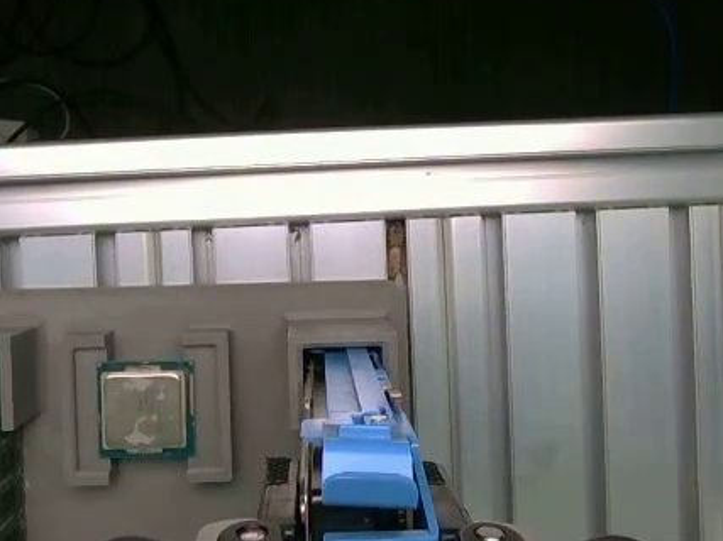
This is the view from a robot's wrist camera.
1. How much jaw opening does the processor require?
~3.6 centimeters
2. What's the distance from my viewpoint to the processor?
~25.5 centimeters
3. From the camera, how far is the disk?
~12.5 centimeters
